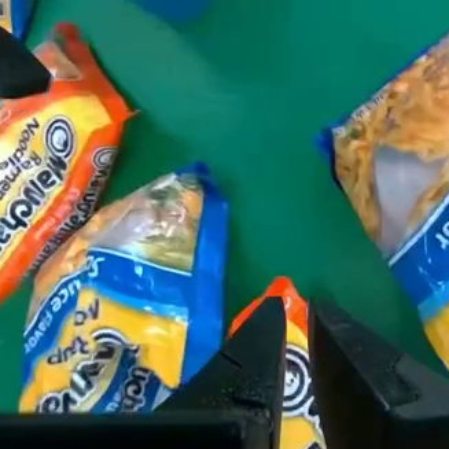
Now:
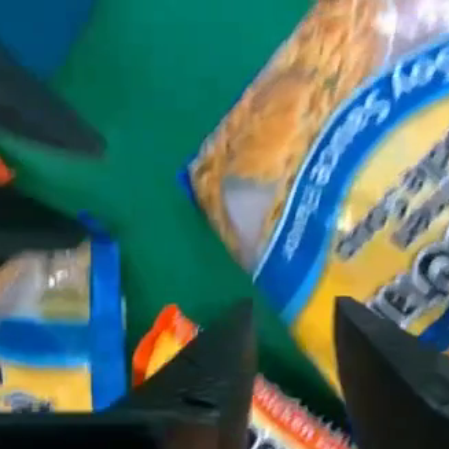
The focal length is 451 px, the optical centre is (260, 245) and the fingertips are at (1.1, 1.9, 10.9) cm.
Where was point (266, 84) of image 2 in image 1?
[445, 55]
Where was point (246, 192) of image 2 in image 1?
[402, 167]
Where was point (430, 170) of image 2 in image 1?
out of view
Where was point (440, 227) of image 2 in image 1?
out of view
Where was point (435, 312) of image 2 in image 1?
out of view
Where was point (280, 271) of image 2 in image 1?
[428, 259]
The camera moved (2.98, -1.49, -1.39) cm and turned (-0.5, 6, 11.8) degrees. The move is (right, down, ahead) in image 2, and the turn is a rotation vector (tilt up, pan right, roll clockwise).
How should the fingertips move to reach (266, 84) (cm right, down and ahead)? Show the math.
Same point in image 1: (445, 55)
Lens distortion: small
With the camera's turn undone = (445, 55) rotated by (0.5, -6, -11.8) degrees = (352, 28)
Parallax in x = 352 − 266 = 86 px
Pixels from centre = 352 − 260 = 92 px
Depth = (focal length × move right − pixels from centre × move ahead) ÷ parallax = (451 × 2.98 − 92 × (-1.39)) ÷ 86 = (1343.98 − (-127.88)) ÷ 86 = 1471.86 ÷ 86 = 17.1 cm
Right of the camera = (x − centre x) × depth ÷ focal length = (266 − 260) × 17.1 ÷ 451 = 0.2 cm
Down from the camera = (y − centre y) × depth ÷ focal length = (84 − 245) × 17.1 ÷ 451 = -6.1 cm
Offset = (right, down, depth) − fingertips = (0.2, -6.1, 17.1) − (1.1, 1.9, 10.9) = (-0.9, -8.0, 6.2) cm
Between the fingers? no
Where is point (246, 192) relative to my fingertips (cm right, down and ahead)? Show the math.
Same point in image 1: (402, 167)
Lens distortion: small
With the camera's turn undone = (402, 167) rotated by (0.5, -6, -11.8) degrees = (333, 143)
Parallax in x = 333 − 246 = 87 px
Pixels from centre = 333 − 260 = 73 px
Depth = (focal length × move right − pixels from centre × move ahead) ÷ parallax = (451 × 2.98 − 73 × (-1.39)) ÷ 87 = (1343.98 − (-101.47)) ÷ 87 = 1445.45 ÷ 87 = 16.6 cm
Right of the camera = (x − centre x) × depth ÷ focal length = (246 − 260) × 16.6 ÷ 451 = -0.5 cm
Down from the camera = (y − centre y) × depth ÷ focal length = (192 − 245) × 16.6 ÷ 451 = -2.0 cm
Offset = (right, down, depth) − fingertips = (-0.5, -2.0, 16.6) − (1.1, 1.9, 10.9) = (-1.6, -3.9, 5.7) cm
Between the fingers? no
